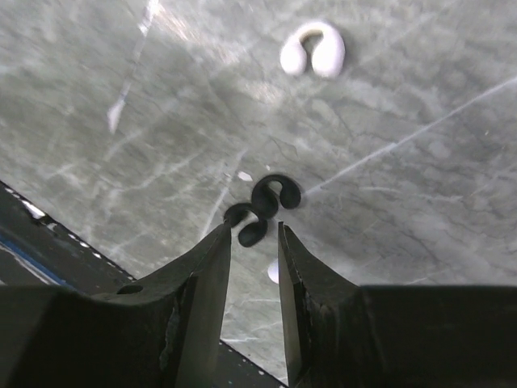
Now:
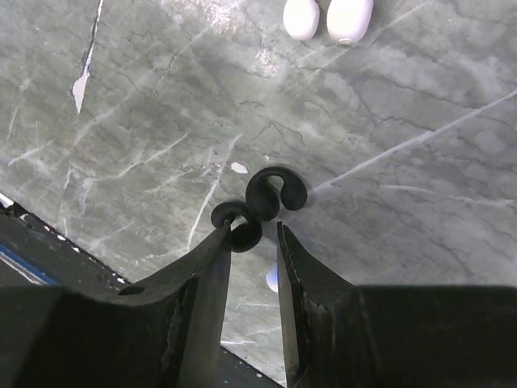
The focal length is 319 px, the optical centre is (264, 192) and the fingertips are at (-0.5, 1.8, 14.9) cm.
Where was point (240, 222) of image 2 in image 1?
[246, 223]
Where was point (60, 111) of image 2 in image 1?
[97, 133]
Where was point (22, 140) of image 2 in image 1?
[59, 157]
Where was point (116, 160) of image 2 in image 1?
[141, 173]
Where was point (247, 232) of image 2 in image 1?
[251, 232]
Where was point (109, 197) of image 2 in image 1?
[132, 205]
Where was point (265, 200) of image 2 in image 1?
[267, 202]
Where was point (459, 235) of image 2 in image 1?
[424, 227]
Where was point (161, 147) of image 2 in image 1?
[181, 161]
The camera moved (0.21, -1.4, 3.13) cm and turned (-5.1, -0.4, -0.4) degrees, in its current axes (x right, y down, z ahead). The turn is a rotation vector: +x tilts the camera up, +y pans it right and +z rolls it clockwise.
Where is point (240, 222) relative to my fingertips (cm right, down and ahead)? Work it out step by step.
Match in image 1: (246, 223)
Lens distortion: small
Without the rotation = (246, 223) rotated by (5.1, 0.4, 0.4) degrees = (248, 194)
Shift in y = 194 - 222 = -28 px
Pixels from centre = 194 - 192 = 2 px
Depth = (focal length · move down - pixels from centre · move ahead) / shift = (319 · (-1.4) - 2 · 3.13) / (-28) = (-446.6 - 6.26) / (-28) = -452.86 / (-28) = 16.2 cm
Right of the camera = (x - centre x) · depth / focal length = (240 - 264) · 16.2 / 319 = -1.2 cm
Down from the camera = (y - centre y) · depth / focal length = (222 - 192) · 16.2 / 319 = 1.5 cm
Offset = (right, down, depth) - fingertips = (-1.2, 1.5, 16.2) - (-0.5, 1.8, 14.9) = (-0.7, -0.3, 1.3) cm
Between the fingers? maybe
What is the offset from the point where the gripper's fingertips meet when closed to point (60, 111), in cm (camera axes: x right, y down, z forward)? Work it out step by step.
Match in image 1: (97, 133)
Lens distortion: small
Without the rotation = (97, 133) rotated by (5.1, 0.4, 0.4) degrees = (97, 102)
Shift in x = 97 - 60 = 37 px
Pixels from centre = 97 - 264 = -167 px
Depth = (focal length · move right - pixels from centre · move ahead) / shift = (319 · 0.21 - (-167) · 3.13) / 37 = (66.99 - (-522.71)) / 37 = 589.7 / 37 = 15.9 cm
Right of the camera = (x - centre x) · depth / focal length = (60 - 264) · 15.9 / 319 = -10.2 cm
Down from the camera = (y - centre y) · depth / focal length = (111 - 192) · 15.9 / 319 = -4.0 cm
Offset = (right, down, depth) - fingertips = (-10.2, -4.0, 15.9) - (-0.5, 1.8, 14.9) = (-9.7, -5.8, 1.0) cm
Between the fingers? no
